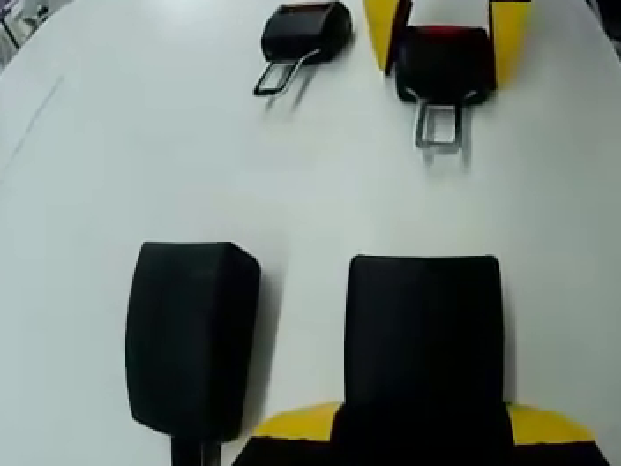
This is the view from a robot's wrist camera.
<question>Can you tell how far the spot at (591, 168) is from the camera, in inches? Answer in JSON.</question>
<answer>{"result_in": 5.6}</answer>
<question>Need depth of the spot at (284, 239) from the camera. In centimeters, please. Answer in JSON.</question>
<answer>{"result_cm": 16.9}</answer>
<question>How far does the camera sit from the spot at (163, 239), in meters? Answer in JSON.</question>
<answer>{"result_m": 0.188}</answer>
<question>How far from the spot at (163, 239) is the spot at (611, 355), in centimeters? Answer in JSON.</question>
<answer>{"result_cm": 21.7}</answer>
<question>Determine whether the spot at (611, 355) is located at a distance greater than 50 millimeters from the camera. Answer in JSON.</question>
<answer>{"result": true}</answer>
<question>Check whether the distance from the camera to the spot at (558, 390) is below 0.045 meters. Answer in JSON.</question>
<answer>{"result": false}</answer>
